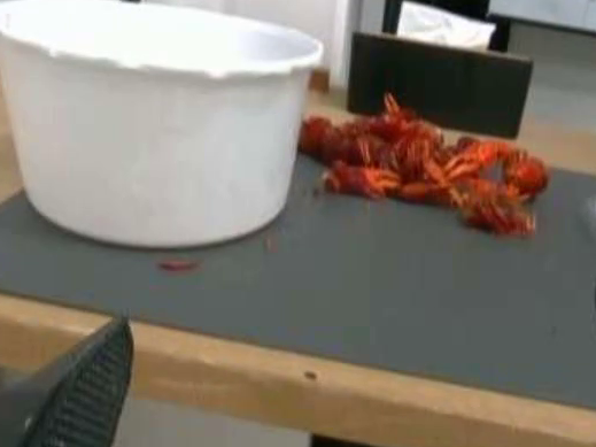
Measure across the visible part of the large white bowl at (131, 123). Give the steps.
True span ~ 17.5 cm
Opposite edges: (8, 108), (295, 143)
Apparent span = sqrt((295 - 8)**2 + (143 - 108)**2) = 289 px
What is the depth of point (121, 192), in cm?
32.2
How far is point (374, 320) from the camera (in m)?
0.311
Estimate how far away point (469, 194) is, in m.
0.480
